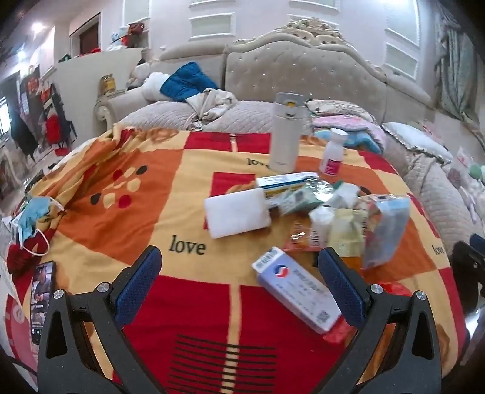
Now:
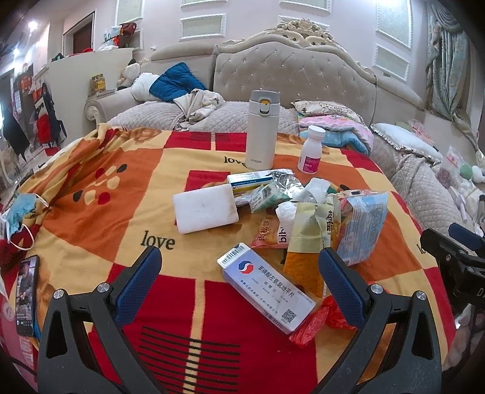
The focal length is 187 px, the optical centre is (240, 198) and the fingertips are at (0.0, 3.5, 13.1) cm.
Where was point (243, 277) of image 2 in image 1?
[279, 281]
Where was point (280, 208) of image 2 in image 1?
[315, 213]
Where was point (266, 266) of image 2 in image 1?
[300, 269]
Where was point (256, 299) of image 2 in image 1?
[292, 302]
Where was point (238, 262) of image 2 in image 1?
[274, 267]
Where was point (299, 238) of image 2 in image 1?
[338, 242]
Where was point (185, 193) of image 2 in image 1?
[217, 198]
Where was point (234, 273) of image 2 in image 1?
[270, 278]
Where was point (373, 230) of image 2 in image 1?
[397, 233]
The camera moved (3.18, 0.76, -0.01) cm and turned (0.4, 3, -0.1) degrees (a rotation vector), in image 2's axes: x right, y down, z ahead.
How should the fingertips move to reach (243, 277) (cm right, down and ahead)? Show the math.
In image 1: (279, 281)
Lens distortion: too large to triangulate
Depth by eye ≈ 20.3 cm
Right of the camera ≈ 0.4 cm
Down from the camera ≈ 9.2 cm
From the fingertips = (right, down, depth) - fingertips = (0.4, 9.2, 20.3) - (0.0, 3.5, 13.1) = (0.4, 5.7, 7.2) cm
Between the fingers? no
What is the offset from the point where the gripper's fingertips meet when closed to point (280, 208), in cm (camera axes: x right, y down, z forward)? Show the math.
In image 1: (315, 213)
Lens distortion: too large to triangulate
Depth by eye ≈ 21.1 cm
Right of the camera = (x - centre x) * depth / focal length = (280 - 240) * 21.1 / 187 = 4.5 cm
Down from the camera = (y - centre y) * depth / focal length = (208 - 198) * 21.1 / 187 = 1.1 cm
From the fingertips = (right, down, depth) - fingertips = (4.5, 1.1, 21.1) - (0.0, 3.5, 13.1) = (4.5, -2.4, 8.0) cm
Between the fingers? no
